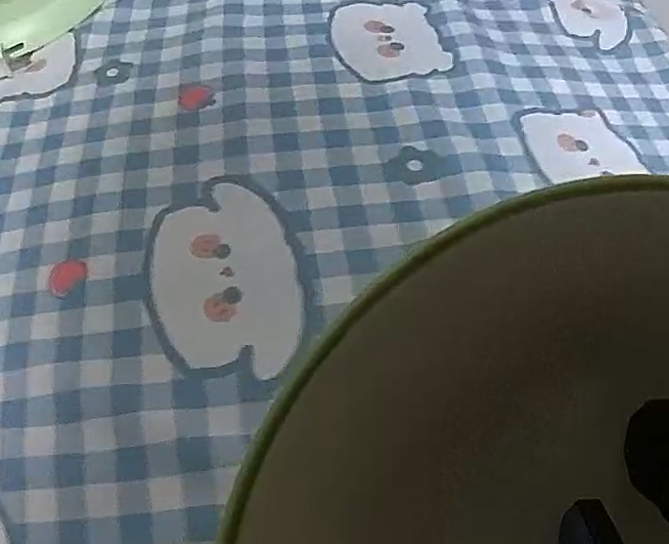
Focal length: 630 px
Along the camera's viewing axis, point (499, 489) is 0.10 metres out.
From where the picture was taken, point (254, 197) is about 0.33 metres away.
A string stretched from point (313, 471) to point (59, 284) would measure 0.26 metres.
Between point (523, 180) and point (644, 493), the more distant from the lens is point (523, 180).
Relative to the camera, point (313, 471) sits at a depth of 0.07 metres.
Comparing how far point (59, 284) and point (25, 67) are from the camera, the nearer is point (59, 284).
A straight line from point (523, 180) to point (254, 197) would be 0.15 metres long.
